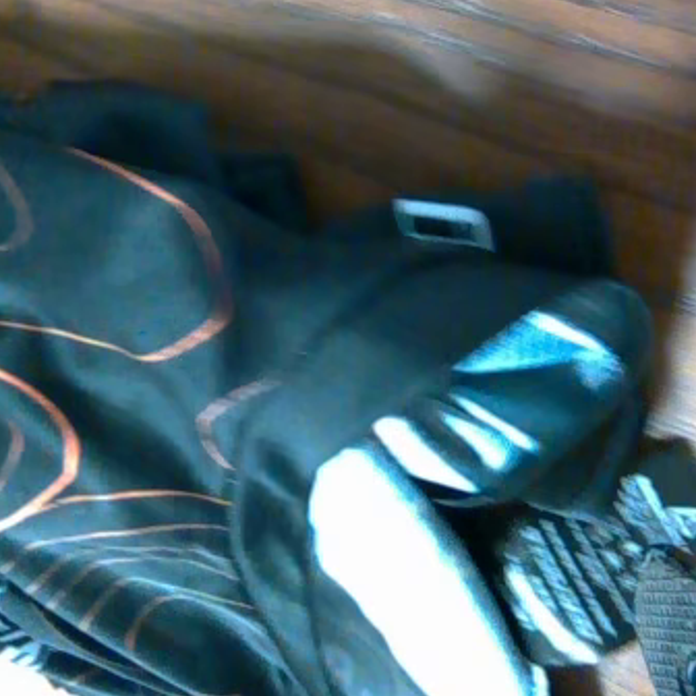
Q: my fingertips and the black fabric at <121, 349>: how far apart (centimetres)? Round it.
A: 6 cm
